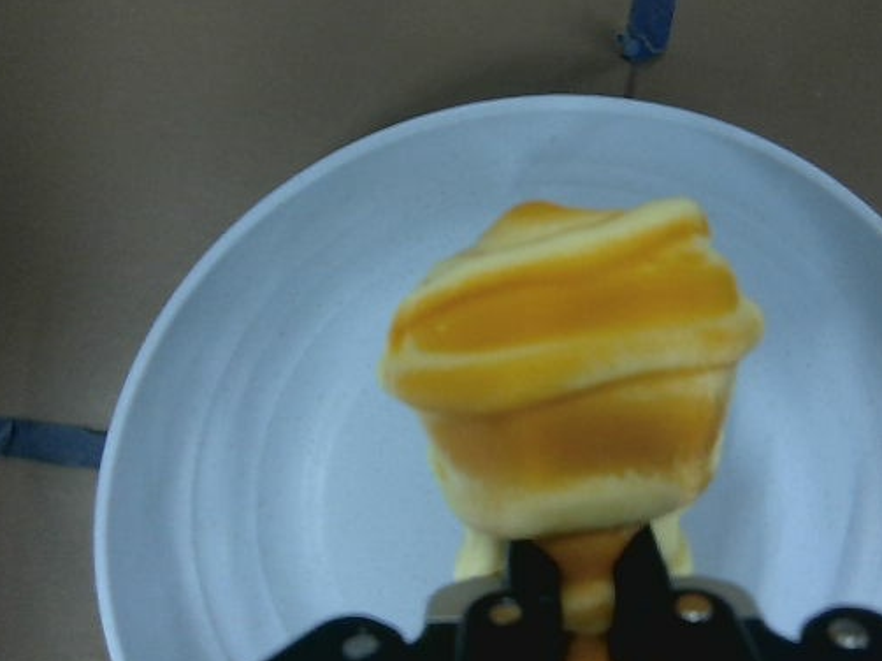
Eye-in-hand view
- Is the bread seen at [573, 354] at a distance of less than 3 in from the tips of the gripper fingers? Answer yes or no.
- Yes.
- Along the approach direction, how far must the gripper still advance to reach the plate seen at [248, 406]? (in inches) Use a full sentence.
- To be level with the plate seen at [248, 406], the gripper must still advance 1.2 in.
- For a straight-on approach to the plate seen at [248, 406], what lateral and vertical repositioning does the gripper need first? (in inches) Use a full sentence.
- To line the gripper up with the plate seen at [248, 406], it should move 2.9 in left and 0.7 in up.
